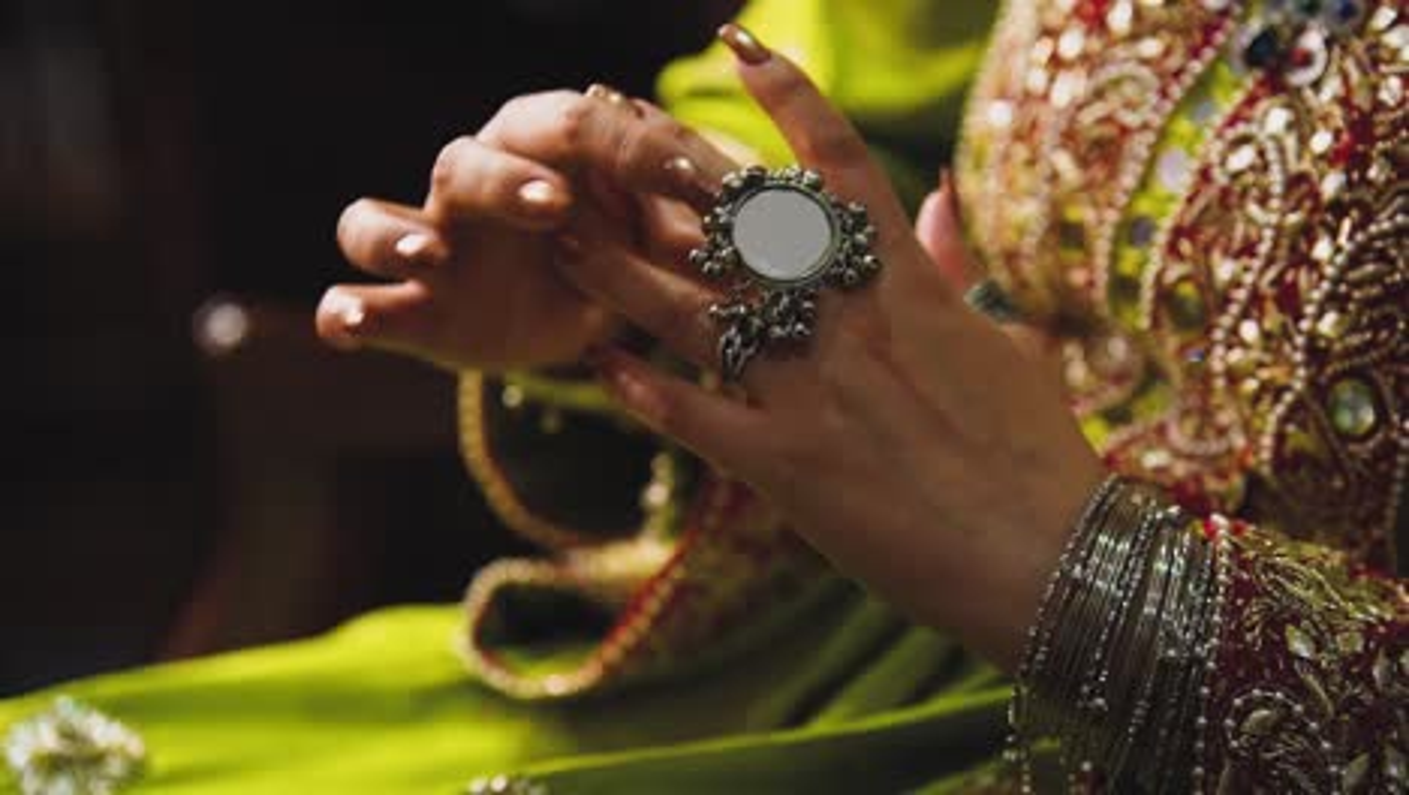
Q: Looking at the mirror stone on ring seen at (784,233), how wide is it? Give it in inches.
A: Something like 1.0 in.
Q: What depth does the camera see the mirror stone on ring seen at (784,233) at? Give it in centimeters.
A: 69.2 cm or so.
